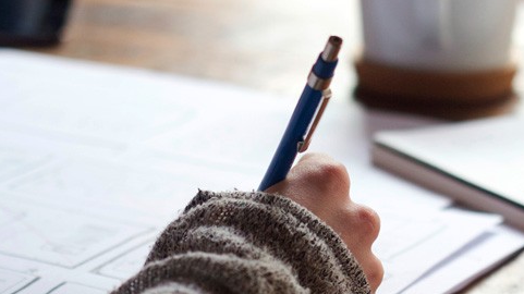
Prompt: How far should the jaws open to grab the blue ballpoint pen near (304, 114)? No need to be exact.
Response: ~0.01 m

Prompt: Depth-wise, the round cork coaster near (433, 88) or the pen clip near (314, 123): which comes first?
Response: the pen clip

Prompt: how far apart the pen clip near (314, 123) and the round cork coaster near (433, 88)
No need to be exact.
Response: ~0.28 m

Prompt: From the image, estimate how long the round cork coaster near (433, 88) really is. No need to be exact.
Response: ~0.09 m

